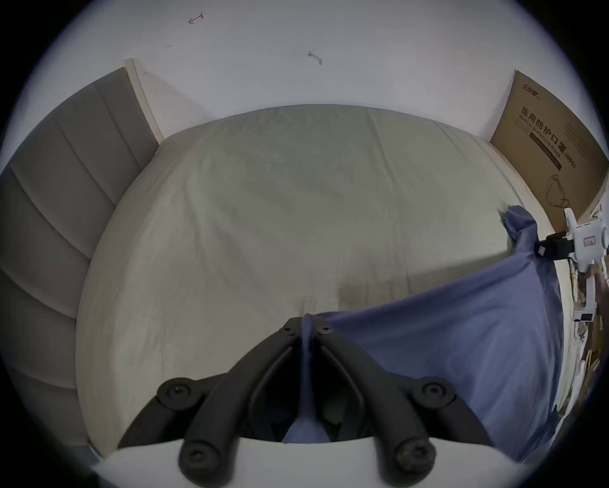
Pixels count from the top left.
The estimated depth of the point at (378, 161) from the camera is 0.284 m.
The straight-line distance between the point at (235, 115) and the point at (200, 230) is 0.468 m.
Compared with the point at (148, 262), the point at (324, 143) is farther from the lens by 0.118 m.
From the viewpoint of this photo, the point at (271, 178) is 0.266 m away.
